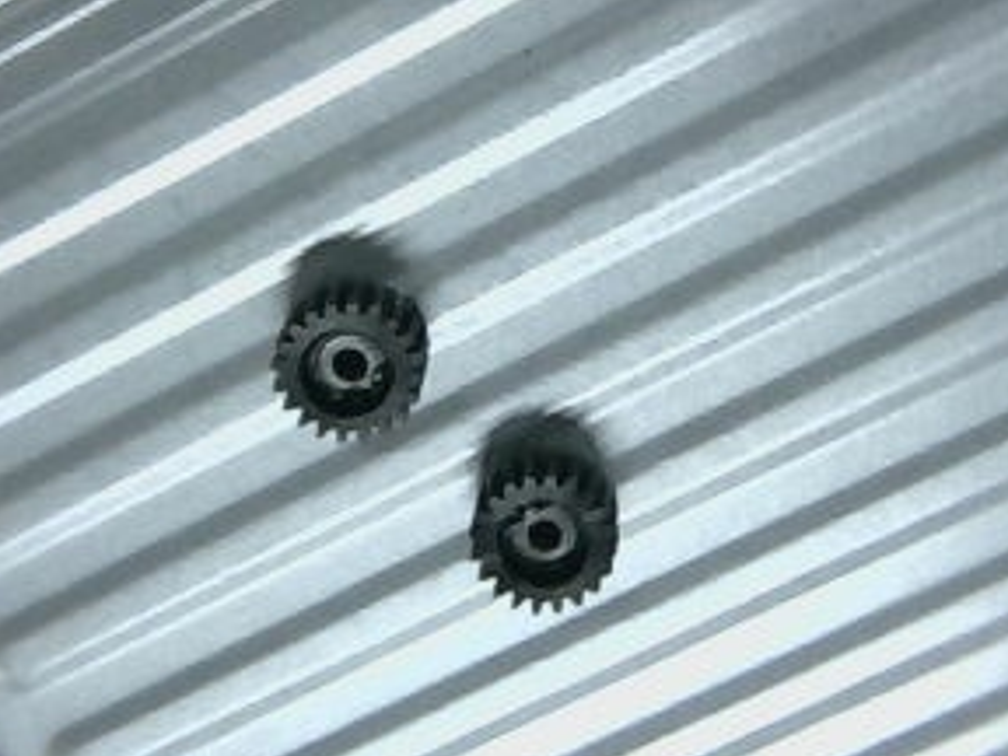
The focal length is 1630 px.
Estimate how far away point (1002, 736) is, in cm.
25.2
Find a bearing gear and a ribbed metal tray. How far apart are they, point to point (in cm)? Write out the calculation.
Bearing gear: pixel (351, 348), depth ~ 23.2 cm
Ribbed metal tray: pixel (880, 33), depth ~ 22.7 cm
Difference in the image plane ~ 8.7 cm
Depth difference = 23.2 - 22.7 = 0.5 cm
Straight-line distance = sqrt(difference in the image plane**2 + depth difference**2) = sqrt(8.7**2 + 0.5**2) = 8.7 cm
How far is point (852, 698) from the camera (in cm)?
25.1
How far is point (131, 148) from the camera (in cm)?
23.3
